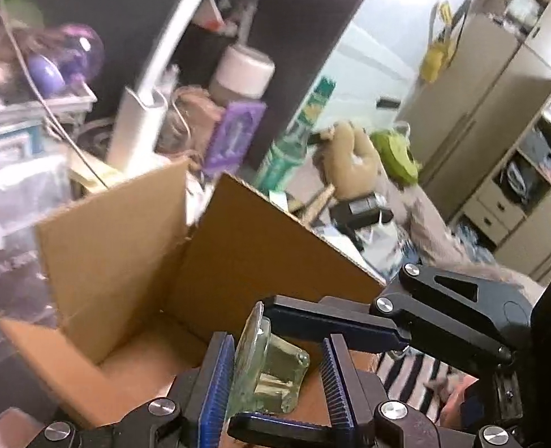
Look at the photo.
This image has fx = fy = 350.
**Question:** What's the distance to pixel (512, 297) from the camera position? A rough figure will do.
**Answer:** The camera's distance to pixel (512, 297) comes out to 143 mm.

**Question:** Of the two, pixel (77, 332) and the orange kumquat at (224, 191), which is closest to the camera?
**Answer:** I can't see the orange kumquat here.

